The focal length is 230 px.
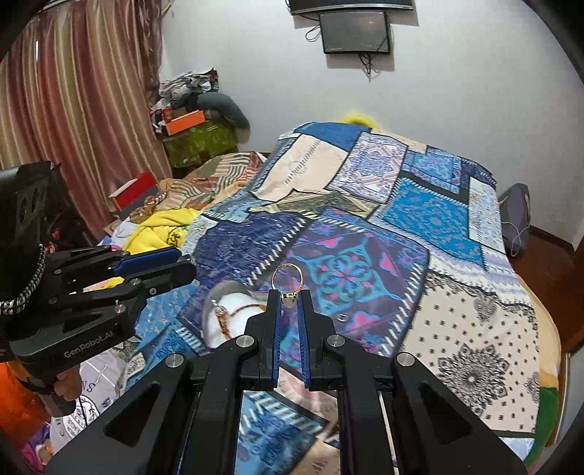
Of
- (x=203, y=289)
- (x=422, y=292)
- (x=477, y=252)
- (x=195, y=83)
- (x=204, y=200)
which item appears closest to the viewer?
(x=422, y=292)

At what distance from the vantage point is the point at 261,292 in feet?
0.915

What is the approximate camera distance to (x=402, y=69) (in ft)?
2.824

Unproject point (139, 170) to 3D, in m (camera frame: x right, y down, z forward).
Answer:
(-1.169, -0.573, 1.483)

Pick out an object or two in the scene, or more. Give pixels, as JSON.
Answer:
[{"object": "bracelet", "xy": [221, 316]}, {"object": "gold ring", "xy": [288, 279]}]

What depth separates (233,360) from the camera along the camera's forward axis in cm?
6.6

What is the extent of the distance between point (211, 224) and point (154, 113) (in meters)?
1.615

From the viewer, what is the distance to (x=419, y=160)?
568mm

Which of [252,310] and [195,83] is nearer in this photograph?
[252,310]

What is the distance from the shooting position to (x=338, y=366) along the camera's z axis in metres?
0.069

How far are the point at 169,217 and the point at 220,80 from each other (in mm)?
1528

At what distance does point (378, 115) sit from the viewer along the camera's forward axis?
113.9cm

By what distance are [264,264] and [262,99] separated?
153.9cm

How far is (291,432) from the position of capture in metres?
0.161

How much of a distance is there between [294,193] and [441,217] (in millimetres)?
383

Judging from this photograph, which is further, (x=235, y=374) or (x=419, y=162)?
(x=419, y=162)

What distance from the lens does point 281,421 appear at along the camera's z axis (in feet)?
0.559

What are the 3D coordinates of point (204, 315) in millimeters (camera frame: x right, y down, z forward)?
(-93, 84, 239)
